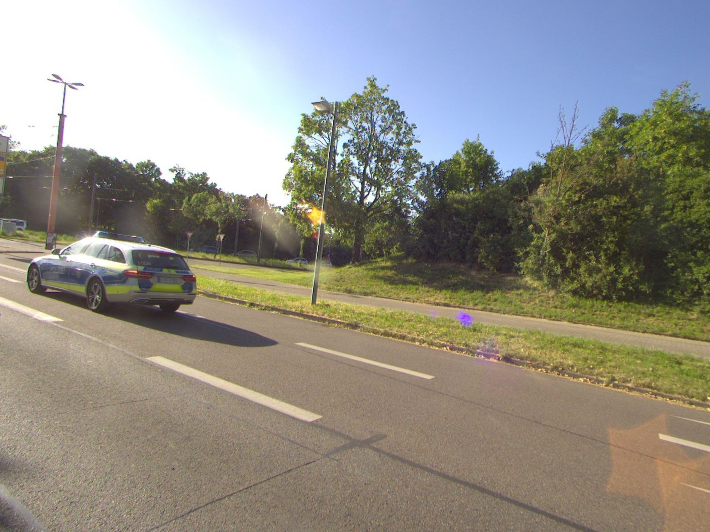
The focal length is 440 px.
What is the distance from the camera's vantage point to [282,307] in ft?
43.8

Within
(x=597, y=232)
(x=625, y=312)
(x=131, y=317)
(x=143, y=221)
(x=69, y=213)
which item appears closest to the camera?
(x=131, y=317)

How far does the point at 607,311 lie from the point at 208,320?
1359 cm

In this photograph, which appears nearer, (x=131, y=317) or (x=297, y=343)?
(x=297, y=343)

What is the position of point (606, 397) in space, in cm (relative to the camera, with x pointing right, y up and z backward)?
(410, -207, -690)

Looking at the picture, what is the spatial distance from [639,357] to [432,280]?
1264 centimetres

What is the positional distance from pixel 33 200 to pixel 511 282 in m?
75.2

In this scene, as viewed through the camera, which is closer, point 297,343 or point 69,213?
point 297,343

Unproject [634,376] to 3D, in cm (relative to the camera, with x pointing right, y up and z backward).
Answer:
(523, -199, -792)

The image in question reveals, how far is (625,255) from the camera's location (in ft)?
54.1

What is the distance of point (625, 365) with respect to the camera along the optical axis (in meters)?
8.46

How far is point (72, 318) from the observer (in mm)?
8388

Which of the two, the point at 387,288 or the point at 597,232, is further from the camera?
the point at 387,288

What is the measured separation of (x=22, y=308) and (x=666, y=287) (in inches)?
766

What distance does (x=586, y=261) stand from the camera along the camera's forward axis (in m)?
17.6

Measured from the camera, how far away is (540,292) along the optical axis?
17859mm

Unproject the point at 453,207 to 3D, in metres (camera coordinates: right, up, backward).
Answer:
(5.99, 3.39, -26.33)

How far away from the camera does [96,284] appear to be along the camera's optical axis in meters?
9.29

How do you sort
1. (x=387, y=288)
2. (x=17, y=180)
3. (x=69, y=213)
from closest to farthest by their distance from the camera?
(x=387, y=288) → (x=17, y=180) → (x=69, y=213)

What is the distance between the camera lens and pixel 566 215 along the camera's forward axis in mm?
18578

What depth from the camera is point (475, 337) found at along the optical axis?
10464 mm

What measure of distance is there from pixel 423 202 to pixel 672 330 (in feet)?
46.1

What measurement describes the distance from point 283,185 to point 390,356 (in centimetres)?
2035
